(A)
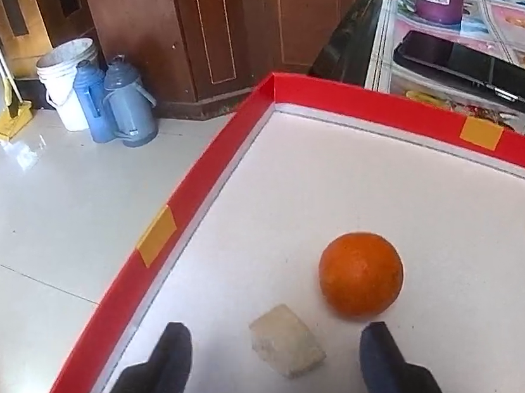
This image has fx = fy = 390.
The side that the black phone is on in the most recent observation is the right.
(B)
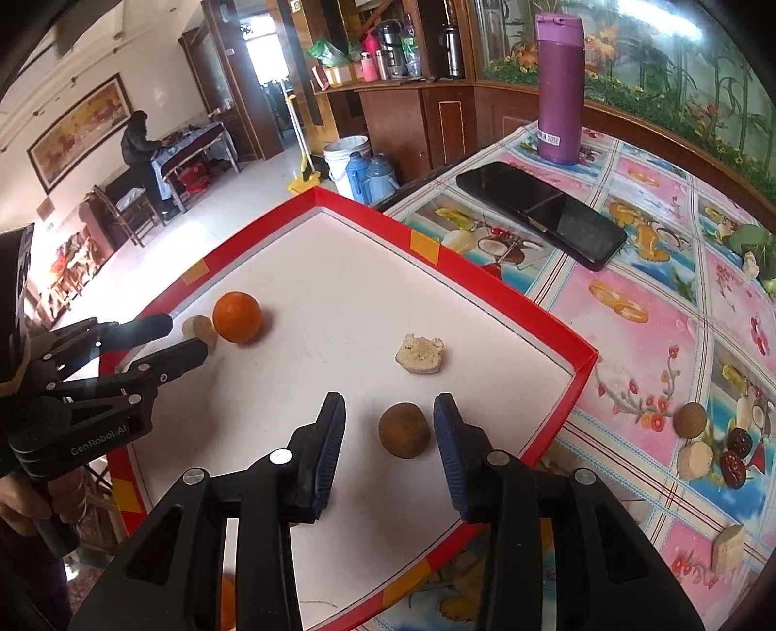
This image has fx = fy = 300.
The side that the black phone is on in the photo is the right.
